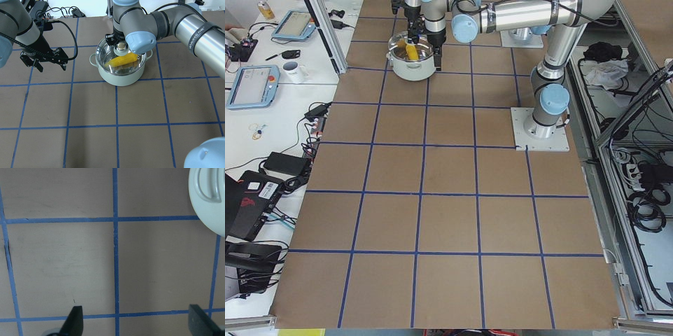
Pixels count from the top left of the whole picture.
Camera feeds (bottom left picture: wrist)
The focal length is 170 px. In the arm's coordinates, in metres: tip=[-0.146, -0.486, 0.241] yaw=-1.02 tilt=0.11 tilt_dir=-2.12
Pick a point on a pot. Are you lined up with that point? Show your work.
Pot: at (212, 212)
Spot straight below the gripper: (120, 251)
Gap right in the picture ~ 0.154 m
Gap up in the picture ~ 0.086 m
Picture right, in the arm's axes = (cos(yaw), sin(yaw)) = (cos(-1.02), sin(-1.02)) = (0.523, -0.852)
Picture up, in the arm's axes = (-sin(yaw), cos(yaw)) = (0.852, 0.523)
Move = gap right * picture right + gap up * picture up = 0.154 * (0.523, -0.852) + 0.086 * (0.852, 0.523) = (0.154, -0.086) m
New position = tip + move = (-0.146, -0.486) + (0.154, -0.086) = (0.008, -0.572) m
Distance to move = sqrt(0.154**2 + (-0.086)**2) = 0.176 m
Lined up (within 0.02 m)? 0.176 >= 0.02, so no
